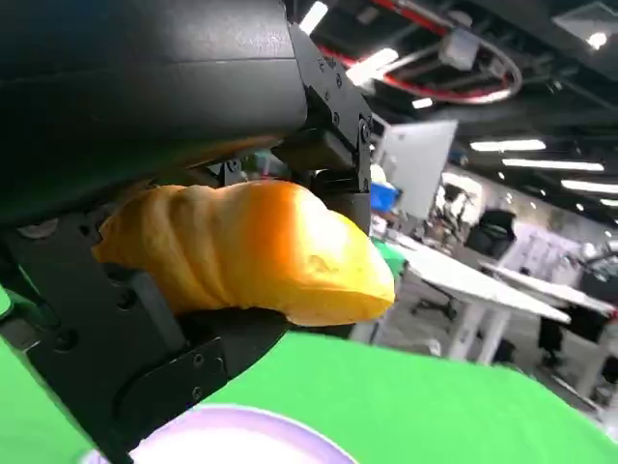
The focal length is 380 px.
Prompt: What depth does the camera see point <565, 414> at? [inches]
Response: about 20.8 inches

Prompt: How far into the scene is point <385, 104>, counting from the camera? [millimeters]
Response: about 5927 millimeters

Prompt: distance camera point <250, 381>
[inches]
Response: about 15.0 inches

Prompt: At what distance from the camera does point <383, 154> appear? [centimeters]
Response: about 166.3 centimeters

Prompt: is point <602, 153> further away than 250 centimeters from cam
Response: yes

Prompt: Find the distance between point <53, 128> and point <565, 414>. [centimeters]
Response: about 67.2 centimeters

